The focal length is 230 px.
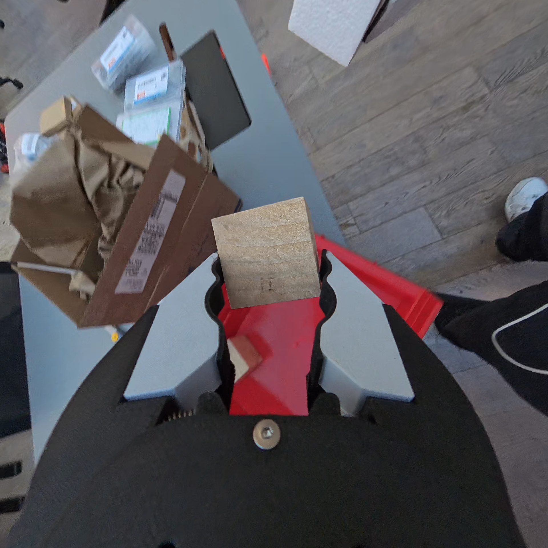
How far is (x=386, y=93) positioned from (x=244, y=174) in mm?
1141

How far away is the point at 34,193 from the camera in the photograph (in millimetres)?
223

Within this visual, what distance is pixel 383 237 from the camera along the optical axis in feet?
3.403

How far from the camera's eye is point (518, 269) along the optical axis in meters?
0.874

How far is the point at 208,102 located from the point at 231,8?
7.91 inches

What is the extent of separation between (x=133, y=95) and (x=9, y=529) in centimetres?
279.1

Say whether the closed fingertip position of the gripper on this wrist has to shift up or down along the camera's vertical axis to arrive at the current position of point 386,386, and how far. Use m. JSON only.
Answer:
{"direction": "down", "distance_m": 0.045}

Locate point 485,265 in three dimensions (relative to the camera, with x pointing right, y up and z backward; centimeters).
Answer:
(83.4, 3.2, -90.9)

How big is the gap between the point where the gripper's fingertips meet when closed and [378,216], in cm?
105.3

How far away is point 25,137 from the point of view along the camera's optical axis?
58.1 centimetres

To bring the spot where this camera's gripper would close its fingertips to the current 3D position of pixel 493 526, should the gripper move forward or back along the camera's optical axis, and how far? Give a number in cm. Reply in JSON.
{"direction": "back", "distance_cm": 11.2}

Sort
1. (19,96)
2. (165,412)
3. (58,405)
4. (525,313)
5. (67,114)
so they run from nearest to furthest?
(165,412) → (525,313) → (58,405) → (67,114) → (19,96)

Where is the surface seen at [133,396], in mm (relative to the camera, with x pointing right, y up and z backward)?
(-38, -33, -61)

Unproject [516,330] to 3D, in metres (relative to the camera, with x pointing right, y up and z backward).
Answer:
(0.357, -0.083, -0.339)

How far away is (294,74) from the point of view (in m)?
1.275

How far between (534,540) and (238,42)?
167.7 cm

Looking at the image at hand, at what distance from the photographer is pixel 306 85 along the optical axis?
124.4 centimetres

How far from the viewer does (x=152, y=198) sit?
257mm

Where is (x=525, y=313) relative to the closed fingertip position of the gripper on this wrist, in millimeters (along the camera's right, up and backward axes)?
(369, -72, -184)

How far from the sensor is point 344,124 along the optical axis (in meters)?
1.155

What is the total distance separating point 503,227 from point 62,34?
11.875ft

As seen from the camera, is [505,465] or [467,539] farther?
[505,465]

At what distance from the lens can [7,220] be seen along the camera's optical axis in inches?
79.12

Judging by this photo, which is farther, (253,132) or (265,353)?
(253,132)

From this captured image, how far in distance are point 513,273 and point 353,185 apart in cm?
71.6

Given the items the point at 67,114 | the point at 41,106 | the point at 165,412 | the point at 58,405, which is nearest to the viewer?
the point at 165,412

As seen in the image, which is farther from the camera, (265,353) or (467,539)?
(265,353)
